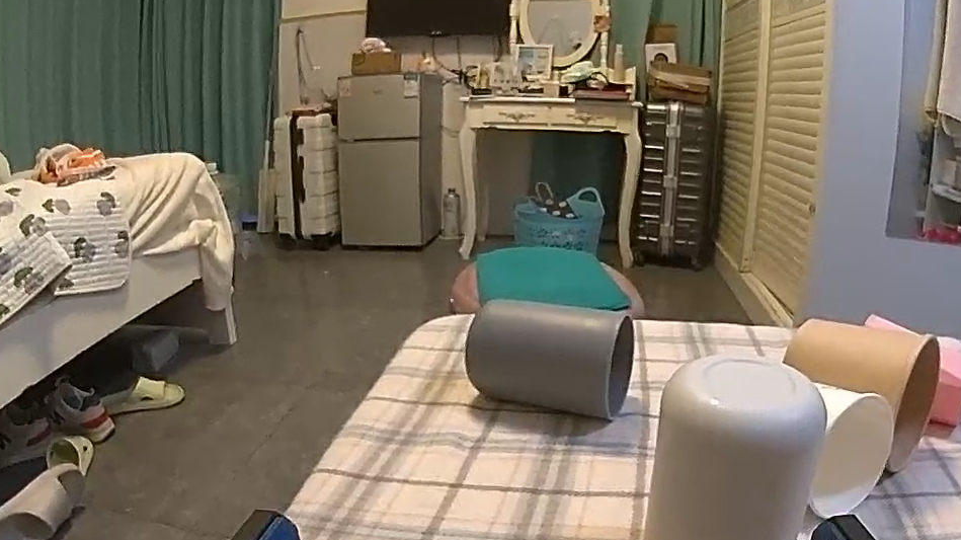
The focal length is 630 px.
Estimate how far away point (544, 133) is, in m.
2.730
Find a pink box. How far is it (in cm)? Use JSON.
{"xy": [960, 367], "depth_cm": 38.3}
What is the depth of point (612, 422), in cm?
41.2
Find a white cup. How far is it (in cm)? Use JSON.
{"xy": [854, 459], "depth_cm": 31.2}
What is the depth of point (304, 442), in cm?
128.5
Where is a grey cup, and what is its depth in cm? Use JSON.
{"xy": [538, 354], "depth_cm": 39.5}
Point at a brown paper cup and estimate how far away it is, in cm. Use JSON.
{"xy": [887, 363], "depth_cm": 32.5}
